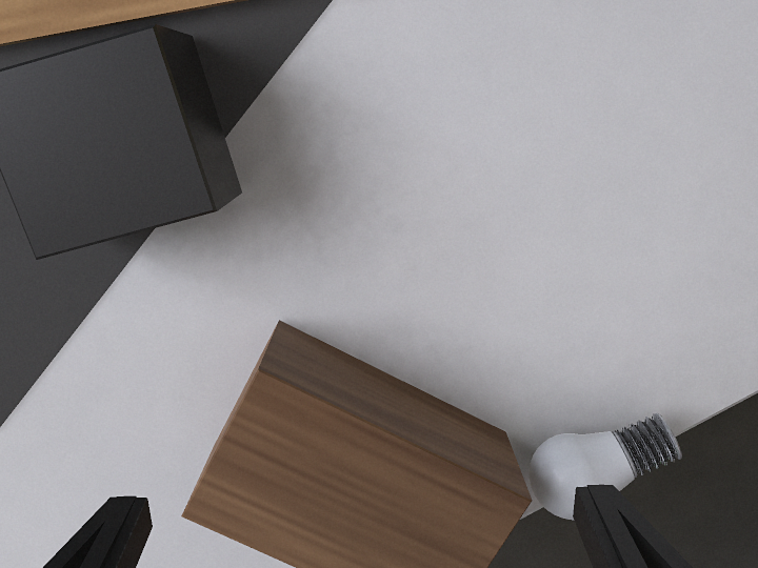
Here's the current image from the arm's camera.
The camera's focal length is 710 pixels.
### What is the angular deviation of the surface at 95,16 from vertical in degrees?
90

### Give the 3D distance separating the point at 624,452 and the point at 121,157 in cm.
12.6

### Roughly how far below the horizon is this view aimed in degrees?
75

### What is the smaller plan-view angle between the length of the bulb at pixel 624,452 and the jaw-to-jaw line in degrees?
24

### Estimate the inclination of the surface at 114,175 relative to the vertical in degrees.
90

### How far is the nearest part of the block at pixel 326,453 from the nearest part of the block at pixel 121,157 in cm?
3.1

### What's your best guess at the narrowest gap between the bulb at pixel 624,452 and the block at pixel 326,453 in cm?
0.6

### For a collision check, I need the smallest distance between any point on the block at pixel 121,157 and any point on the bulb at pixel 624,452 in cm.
9.2

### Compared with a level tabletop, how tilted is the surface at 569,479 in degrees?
32

